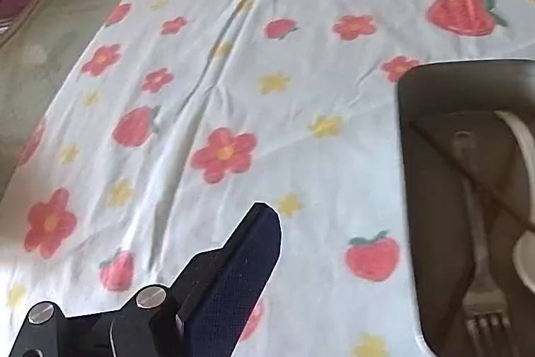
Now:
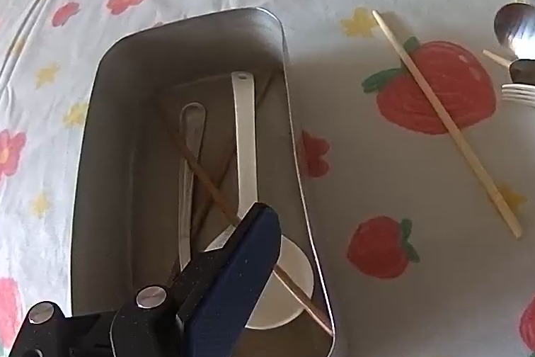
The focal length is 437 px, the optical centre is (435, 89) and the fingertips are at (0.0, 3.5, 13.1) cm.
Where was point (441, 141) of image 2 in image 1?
out of view
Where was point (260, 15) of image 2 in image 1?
out of view
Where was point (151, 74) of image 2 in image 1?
[423, 102]
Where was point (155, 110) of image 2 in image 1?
[417, 133]
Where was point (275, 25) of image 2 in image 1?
out of view
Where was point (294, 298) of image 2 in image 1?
out of view
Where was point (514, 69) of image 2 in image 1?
out of view
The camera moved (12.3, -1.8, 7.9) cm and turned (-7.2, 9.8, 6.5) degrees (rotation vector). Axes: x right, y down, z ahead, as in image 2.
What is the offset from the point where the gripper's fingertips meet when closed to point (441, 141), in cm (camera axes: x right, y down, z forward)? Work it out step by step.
Match in image 1: out of view, so can't triangulate
Depth by eye ≈ 26.0 cm
Right of the camera = (x - centre x) * depth / focal length = (441 - 435) * 26.0 / 437 = 0.4 cm
Down from the camera = (y - centre y) * depth / focal length = (141 - 89) * 26.0 / 437 = 3.1 cm
Offset = (right, down, depth) - fingertips = (0.4, 3.1, 26.0) - (0.0, 3.5, 13.1) = (0.4, -0.4, 12.9) cm
Between the fingers? no
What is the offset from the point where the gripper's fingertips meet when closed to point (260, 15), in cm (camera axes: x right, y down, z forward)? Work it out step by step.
Match in image 1: out of view, so can't triangulate
Depth by eye ≈ 24.3 cm
Right of the camera ≈ -10.4 cm
Down from the camera ≈ -4.4 cm
Offset = (right, down, depth) - fingertips = (-10.4, -4.4, 24.3) - (0.0, 3.5, 13.1) = (-10.4, -7.9, 11.2) cm
Between the fingers? no
